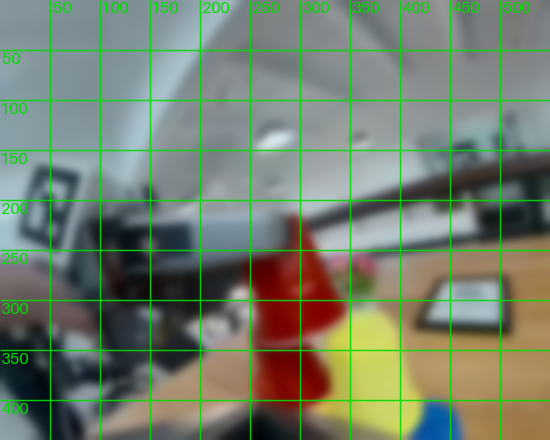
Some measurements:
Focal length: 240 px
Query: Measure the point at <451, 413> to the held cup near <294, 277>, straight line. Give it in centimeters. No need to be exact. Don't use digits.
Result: Fifteen centimetres
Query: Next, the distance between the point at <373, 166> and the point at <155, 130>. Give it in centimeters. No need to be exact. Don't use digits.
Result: Five hundred fourteen centimetres
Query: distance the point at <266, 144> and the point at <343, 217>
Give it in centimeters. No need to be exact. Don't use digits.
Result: Two hundred fifty-one centimetres
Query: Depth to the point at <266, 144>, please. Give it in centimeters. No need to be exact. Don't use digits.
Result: Three hundred thirty-one centimetres
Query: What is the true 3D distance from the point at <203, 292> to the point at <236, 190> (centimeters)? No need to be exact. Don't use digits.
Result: Six hundred thirty-four centimetres
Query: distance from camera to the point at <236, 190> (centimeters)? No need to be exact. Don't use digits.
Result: Six hundred forty centimetres
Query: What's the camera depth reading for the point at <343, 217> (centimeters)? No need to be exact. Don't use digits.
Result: One hundred five centimetres
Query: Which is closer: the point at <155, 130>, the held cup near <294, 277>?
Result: The held cup near <294, 277>
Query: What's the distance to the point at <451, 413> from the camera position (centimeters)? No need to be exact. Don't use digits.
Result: Eleven centimetres
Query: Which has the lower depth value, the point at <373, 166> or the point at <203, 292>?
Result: The point at <203, 292>
